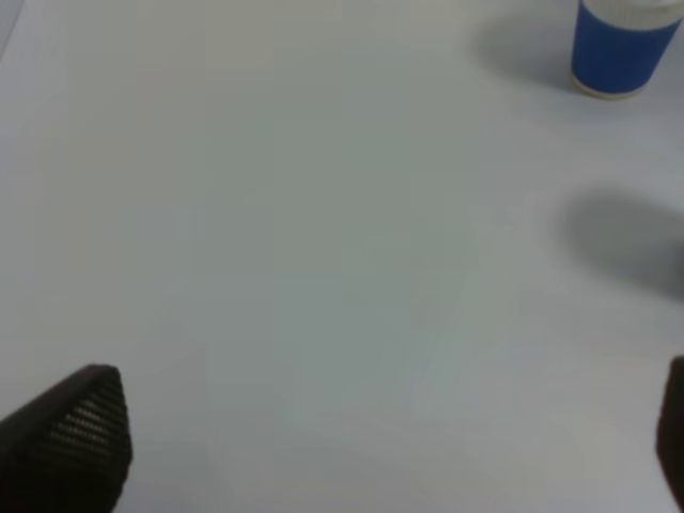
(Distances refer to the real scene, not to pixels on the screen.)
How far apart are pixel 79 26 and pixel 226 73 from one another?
5.86 inches

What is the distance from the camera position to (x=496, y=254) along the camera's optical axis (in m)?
0.379

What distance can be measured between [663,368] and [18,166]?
424mm

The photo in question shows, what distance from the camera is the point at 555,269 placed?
0.369 meters

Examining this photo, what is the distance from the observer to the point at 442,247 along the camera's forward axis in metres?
0.385

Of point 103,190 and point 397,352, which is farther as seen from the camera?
point 103,190

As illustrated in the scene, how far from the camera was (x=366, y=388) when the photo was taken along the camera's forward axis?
33.7 cm

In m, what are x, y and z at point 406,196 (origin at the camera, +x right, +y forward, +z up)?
(0.041, 0.410, 0.036)

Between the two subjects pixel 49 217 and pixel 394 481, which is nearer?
pixel 394 481

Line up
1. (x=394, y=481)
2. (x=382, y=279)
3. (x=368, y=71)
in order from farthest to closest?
(x=368, y=71), (x=382, y=279), (x=394, y=481)

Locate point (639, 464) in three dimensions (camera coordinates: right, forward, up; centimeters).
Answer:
(13.8, 30.3, -9.8)

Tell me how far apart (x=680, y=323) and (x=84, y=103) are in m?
0.423

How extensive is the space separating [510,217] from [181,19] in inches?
12.54

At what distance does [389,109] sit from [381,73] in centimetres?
3.7

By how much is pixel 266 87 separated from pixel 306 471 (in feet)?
0.927

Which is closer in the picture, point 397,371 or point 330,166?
point 397,371

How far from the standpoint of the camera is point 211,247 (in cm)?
40.1

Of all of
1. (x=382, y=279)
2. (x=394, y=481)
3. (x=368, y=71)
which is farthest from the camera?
(x=368, y=71)

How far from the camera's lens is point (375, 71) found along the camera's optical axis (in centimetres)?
47.7

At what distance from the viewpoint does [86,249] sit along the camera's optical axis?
40.9cm

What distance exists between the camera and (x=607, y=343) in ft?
1.117

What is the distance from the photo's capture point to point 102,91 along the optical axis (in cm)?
49.4

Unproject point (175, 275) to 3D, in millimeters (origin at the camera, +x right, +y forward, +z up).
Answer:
(-99, 391, -14)
